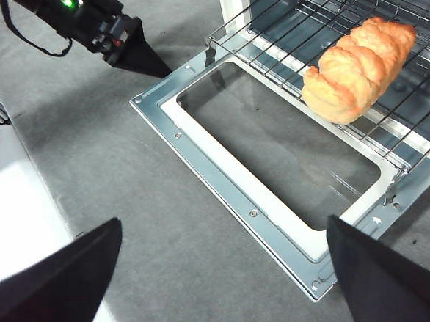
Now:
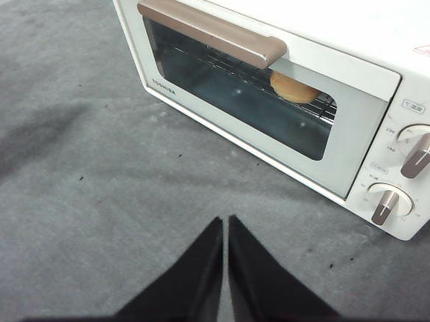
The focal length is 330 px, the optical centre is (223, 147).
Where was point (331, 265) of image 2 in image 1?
[414, 241]
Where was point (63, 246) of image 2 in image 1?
[142, 182]
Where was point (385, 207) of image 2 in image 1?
out of view
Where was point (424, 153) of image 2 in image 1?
out of view
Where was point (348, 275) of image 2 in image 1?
out of view
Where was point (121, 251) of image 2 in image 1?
[194, 195]
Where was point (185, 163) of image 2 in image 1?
[262, 117]
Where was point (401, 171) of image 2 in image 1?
out of view
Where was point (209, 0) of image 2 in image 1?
out of view
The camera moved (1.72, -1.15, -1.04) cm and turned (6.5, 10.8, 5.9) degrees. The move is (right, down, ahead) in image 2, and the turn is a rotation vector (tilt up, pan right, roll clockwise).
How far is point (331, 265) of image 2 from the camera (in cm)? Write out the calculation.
In image 1: (414, 241)
Lens distortion: small
Without the rotation = (414, 241) rotated by (-6.5, -10.8, -5.9) degrees = (353, 256)
Parallax in x = 353 − 331 = 22 px
Pixels from centre = 353 − 223 = 130 px
Depth = (focal length × move right − pixels from centre × move ahead) ÷ parallax = (330 × 1.72 − 130 × (-1.04)) ÷ 22 = (567.6 − (-135.2)) ÷ 22 = 702.8 ÷ 22 = 31.9 cm
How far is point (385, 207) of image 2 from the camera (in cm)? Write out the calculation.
In image 1: out of view, so can't triangulate
Depth by eye ≈ 26.3 cm
